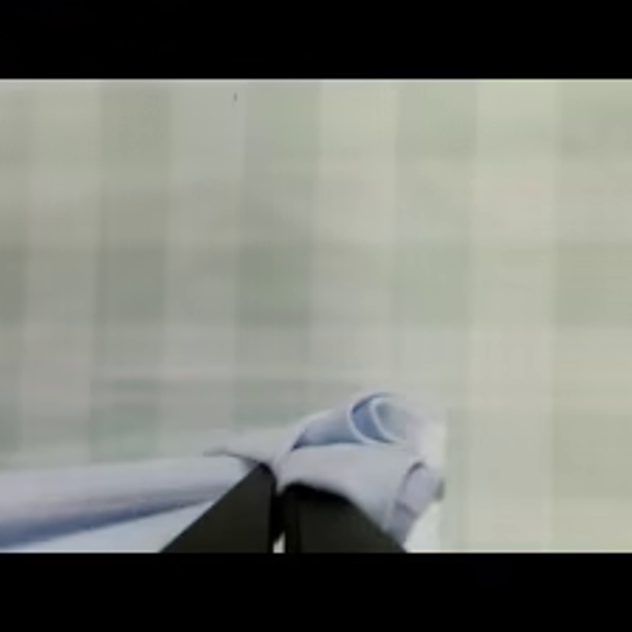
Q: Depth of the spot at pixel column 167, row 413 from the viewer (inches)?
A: Approx. 13.2 inches.
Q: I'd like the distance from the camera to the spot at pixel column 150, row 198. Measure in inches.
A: Approx. 13.3 inches.
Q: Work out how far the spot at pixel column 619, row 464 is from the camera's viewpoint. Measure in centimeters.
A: Approx. 30.5 centimeters.
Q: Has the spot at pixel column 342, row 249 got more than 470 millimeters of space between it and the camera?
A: No.
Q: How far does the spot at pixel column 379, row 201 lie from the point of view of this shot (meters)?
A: Approx. 0.321 meters.
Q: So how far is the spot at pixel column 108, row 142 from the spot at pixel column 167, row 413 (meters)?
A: Approx. 0.145 meters.
